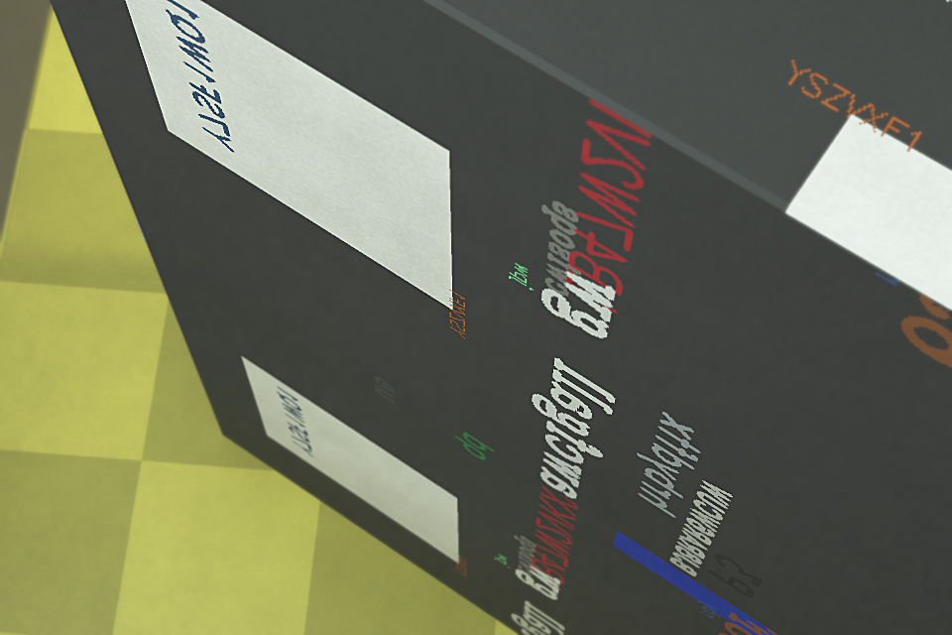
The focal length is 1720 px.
dist the spot at column 906, row 331 to the spot at column 315, row 425 (cm): 22
camera depth of the spot at column 271, row 20 (cm): 23
camera-to-spot at column 906, row 331 distance (cm): 20
larger camera distance the spot at column 421, row 421 or the spot at column 534, row 357: spot at column 421, row 421
the spot at column 557, row 622 camera depth (cm): 41
